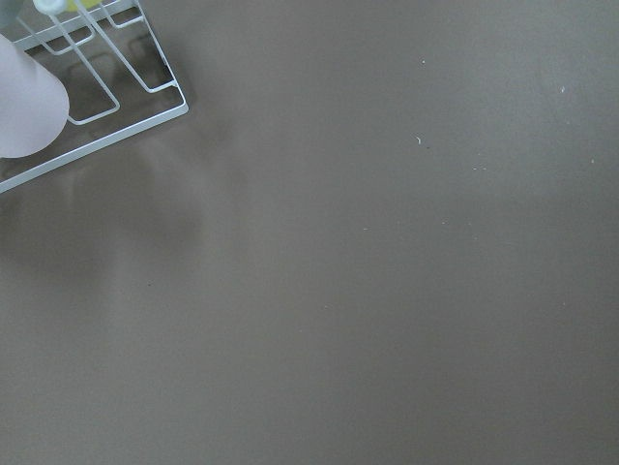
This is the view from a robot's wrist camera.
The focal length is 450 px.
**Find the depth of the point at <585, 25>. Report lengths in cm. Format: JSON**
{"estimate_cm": 48.1}

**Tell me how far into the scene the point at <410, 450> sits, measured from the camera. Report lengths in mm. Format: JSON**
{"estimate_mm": 383}

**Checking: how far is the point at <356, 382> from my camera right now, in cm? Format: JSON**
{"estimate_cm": 39.2}

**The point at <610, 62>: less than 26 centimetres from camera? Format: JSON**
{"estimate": false}

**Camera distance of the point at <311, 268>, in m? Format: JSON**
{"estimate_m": 0.411}

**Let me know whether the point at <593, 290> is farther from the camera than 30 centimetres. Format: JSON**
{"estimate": true}

